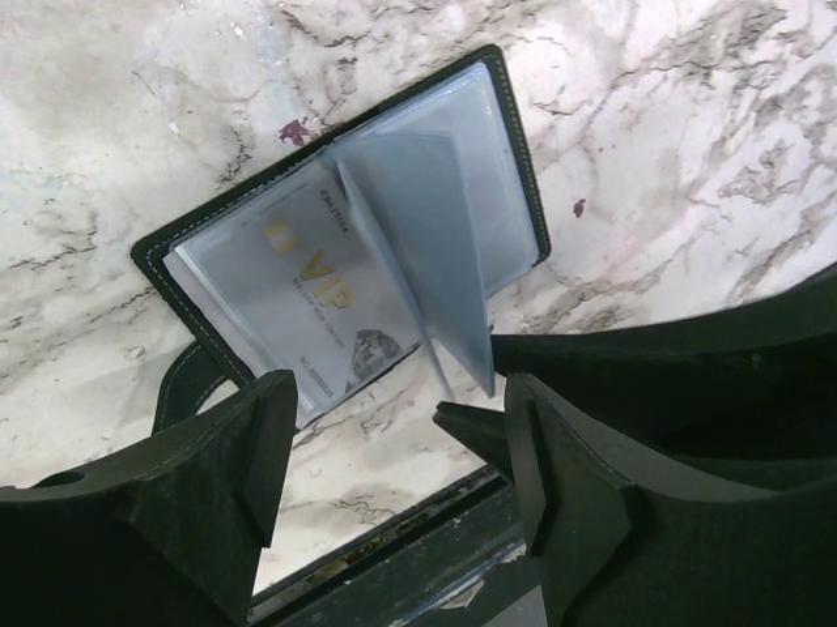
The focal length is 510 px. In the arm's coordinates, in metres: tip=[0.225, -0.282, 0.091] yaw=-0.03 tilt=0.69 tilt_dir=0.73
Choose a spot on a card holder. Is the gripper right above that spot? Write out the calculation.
Card holder: pixel (368, 247)
Where the gripper would land: (318, 307)
Gap right in the picture ≈ 0.021 m
Gap up in the picture ≈ 0.022 m
Picture right, in the arm's axes = (cos(yaw), sin(yaw)) = (cos(-0.03), sin(-0.03)) = (1.000, -0.030)
Picture up, in the arm's axes = (-sin(yaw), cos(yaw)) = (0.030, 1.000)
Move = gap right · picture right + gap up · picture up = 0.021 · (1.000, -0.030) + 0.022 · (0.030, 1.000) = (0.022, 0.021) m
New position = tip + move = (0.225, -0.282) + (0.022, 0.021) = (0.247, -0.261) m
Length of the move = √(0.022² + 0.021²) = 0.030 m
Lined up (within 0.02 m)? 0.030 ≥ 0.02, so no
